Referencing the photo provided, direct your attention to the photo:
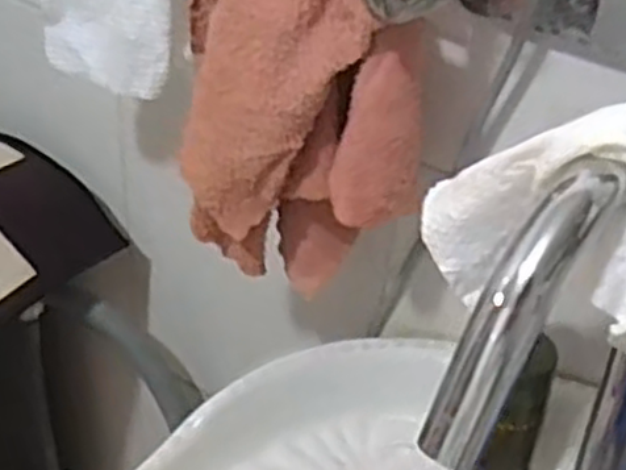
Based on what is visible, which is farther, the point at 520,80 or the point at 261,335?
the point at 261,335

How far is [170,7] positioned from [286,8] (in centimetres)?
10.1

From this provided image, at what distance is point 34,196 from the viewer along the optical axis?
748 mm

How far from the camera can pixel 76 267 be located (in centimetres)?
74.2

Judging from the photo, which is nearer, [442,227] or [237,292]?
[442,227]

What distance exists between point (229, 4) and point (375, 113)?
0.298ft

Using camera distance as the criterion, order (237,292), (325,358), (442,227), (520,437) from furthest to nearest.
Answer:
1. (237,292)
2. (325,358)
3. (520,437)
4. (442,227)

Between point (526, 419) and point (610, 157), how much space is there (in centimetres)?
24.7

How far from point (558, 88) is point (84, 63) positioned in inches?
11.08

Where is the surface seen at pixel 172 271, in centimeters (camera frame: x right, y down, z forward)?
(-12.0, 3.2, 81.4)

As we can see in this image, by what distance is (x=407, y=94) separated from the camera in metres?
0.482

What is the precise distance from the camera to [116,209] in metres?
0.817

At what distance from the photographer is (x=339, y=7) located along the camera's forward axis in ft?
1.529

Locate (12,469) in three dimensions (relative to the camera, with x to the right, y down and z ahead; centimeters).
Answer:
(-30.8, 24.0, 95.9)

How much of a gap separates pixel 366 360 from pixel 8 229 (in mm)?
289

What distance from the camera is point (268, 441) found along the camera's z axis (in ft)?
2.107

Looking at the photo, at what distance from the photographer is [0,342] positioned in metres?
0.918

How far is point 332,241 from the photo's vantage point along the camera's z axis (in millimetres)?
579

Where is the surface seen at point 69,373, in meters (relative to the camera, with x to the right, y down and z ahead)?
(-0.249, 0.141, 0.962)

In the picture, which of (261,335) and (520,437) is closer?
(520,437)

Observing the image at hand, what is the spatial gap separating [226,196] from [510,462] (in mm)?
233

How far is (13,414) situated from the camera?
0.945 meters

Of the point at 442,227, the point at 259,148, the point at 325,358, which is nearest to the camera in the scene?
the point at 442,227
